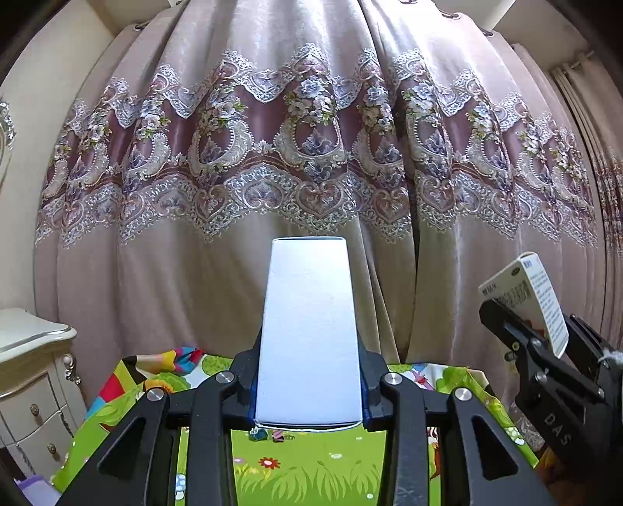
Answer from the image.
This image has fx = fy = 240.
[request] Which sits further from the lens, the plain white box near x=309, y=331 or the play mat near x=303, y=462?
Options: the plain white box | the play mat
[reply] the play mat
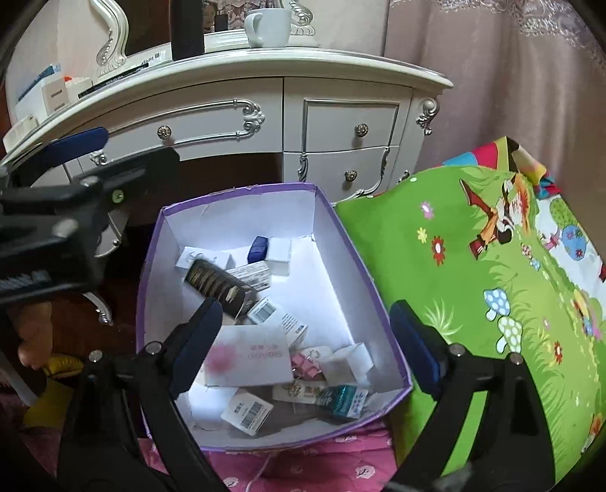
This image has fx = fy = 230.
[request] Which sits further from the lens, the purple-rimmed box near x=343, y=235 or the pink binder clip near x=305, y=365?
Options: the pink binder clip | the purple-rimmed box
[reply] the purple-rimmed box
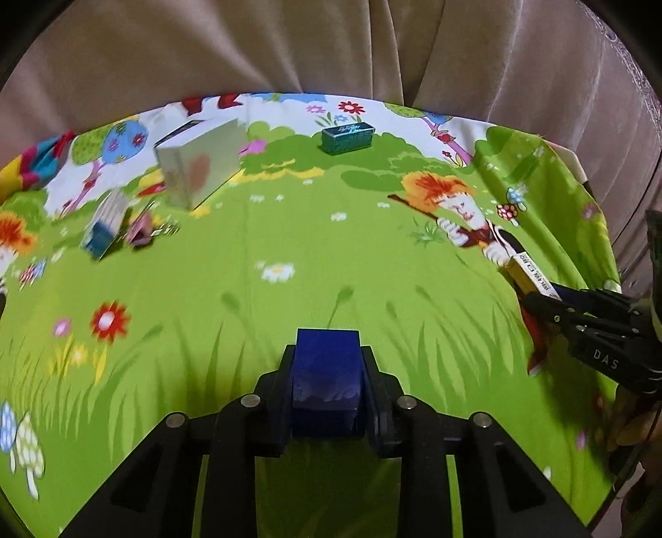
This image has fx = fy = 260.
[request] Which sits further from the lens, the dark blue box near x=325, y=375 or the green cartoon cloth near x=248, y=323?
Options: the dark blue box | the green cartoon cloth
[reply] the green cartoon cloth
